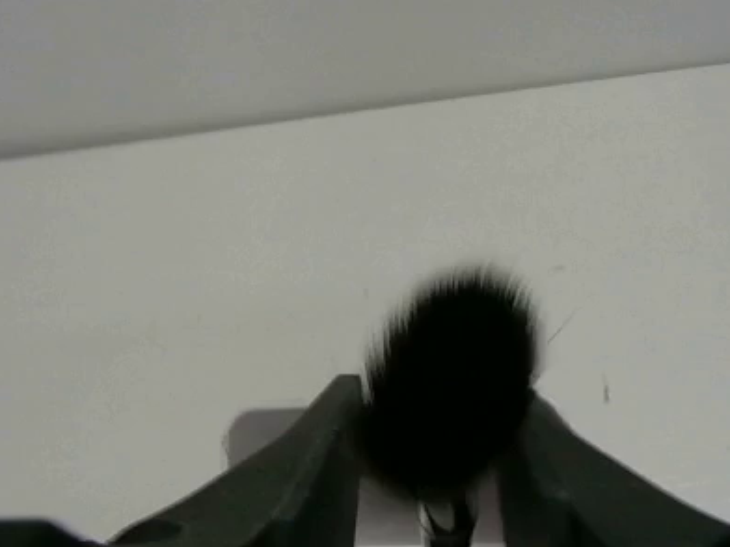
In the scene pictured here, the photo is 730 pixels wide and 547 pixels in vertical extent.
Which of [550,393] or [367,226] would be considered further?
[367,226]

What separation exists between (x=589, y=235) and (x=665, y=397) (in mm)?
99

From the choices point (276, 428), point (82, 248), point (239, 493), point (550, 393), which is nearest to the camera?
point (239, 493)

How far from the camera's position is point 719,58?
1.432 feet

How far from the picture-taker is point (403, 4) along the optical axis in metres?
0.419

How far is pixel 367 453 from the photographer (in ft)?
0.436

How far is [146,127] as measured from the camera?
0.505 m

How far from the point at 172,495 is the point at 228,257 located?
5.42 inches

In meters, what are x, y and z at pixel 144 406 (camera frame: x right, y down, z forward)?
(-0.110, 0.067, 0.379)

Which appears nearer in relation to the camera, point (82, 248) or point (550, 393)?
point (550, 393)

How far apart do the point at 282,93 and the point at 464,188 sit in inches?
5.52

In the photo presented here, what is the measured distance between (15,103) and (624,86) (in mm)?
386

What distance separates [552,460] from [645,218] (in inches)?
12.29

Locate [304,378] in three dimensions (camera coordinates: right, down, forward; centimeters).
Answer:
(-2.9, 5.2, 36.8)

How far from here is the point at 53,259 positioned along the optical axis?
0.456m

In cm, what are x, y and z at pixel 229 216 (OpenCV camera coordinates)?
(-7.9, -3.3, 44.5)

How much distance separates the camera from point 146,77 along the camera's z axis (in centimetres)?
47.1

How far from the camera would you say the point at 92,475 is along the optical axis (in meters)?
0.363

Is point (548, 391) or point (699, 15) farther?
point (699, 15)

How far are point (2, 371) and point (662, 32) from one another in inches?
16.57

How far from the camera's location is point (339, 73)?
0.461 m

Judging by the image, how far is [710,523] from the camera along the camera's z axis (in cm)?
7.4

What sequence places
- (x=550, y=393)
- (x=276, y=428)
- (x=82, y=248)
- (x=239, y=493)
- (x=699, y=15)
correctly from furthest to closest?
1. (x=82, y=248)
2. (x=699, y=15)
3. (x=550, y=393)
4. (x=276, y=428)
5. (x=239, y=493)
